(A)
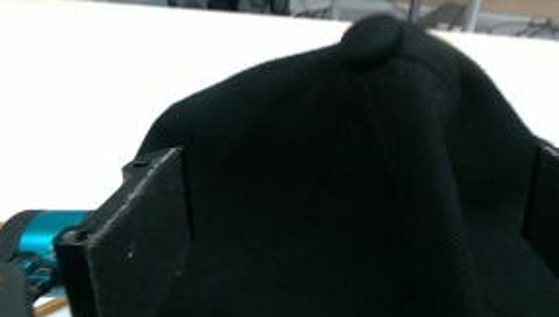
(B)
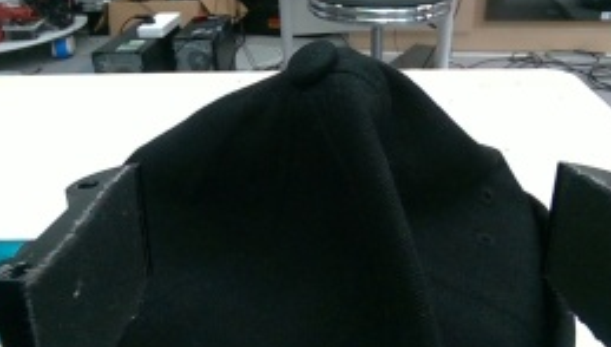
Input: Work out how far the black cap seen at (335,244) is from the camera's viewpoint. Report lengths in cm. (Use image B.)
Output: 15.1
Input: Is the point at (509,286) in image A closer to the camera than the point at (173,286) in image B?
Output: Yep
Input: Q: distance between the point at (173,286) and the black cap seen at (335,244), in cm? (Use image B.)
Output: 5.5
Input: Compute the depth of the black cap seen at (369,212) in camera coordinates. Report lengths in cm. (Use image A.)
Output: 11.0
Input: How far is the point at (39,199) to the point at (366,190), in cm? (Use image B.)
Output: 27.9
